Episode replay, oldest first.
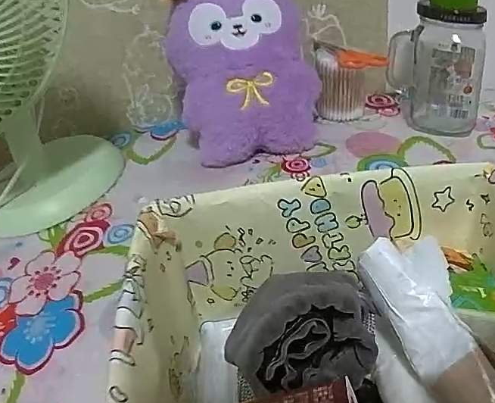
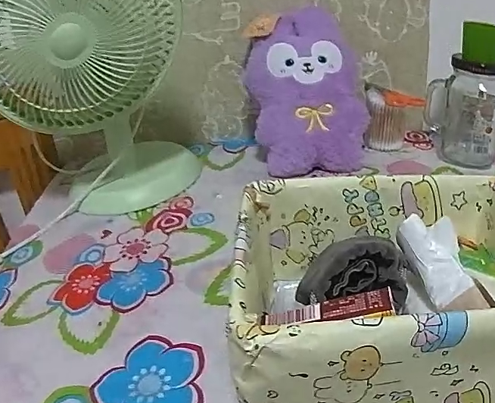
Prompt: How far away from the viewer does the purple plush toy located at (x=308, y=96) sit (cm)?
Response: ~53.5 cm

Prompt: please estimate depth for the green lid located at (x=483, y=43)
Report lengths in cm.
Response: ~48.5 cm

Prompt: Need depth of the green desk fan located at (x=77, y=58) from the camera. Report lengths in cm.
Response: ~39.9 cm

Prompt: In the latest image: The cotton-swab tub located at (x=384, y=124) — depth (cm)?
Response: ~59.1 cm

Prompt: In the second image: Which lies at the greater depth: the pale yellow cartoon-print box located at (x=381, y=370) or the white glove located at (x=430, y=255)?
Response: the white glove

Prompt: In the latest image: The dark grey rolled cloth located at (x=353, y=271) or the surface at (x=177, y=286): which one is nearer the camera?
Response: the dark grey rolled cloth located at (x=353, y=271)

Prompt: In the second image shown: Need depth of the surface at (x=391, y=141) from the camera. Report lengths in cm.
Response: ~60.7 cm

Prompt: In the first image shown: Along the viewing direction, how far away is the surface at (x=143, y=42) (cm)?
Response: ~52.1 cm

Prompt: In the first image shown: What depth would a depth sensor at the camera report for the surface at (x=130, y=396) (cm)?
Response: ~14.9 cm

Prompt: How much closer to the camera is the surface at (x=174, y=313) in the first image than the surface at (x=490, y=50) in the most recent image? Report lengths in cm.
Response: 25.4 cm

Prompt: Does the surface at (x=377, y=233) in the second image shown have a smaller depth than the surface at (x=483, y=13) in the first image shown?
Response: yep

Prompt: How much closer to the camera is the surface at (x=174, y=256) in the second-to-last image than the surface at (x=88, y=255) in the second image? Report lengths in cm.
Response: 21.7 cm

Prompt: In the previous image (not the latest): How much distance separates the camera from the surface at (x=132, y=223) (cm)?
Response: ~40.3 cm

